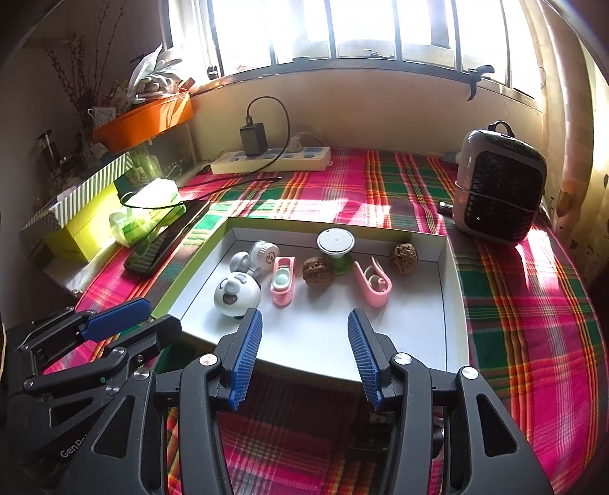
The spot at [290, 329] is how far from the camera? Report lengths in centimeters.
18.6 centimeters
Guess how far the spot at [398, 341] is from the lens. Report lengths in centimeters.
16.5 centimeters
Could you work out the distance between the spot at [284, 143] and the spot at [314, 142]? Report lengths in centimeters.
7.5 centimeters
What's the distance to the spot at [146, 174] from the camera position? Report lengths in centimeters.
43.6 centimeters
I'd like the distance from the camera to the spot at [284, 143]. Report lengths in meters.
0.516 meters
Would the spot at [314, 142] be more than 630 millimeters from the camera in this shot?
no
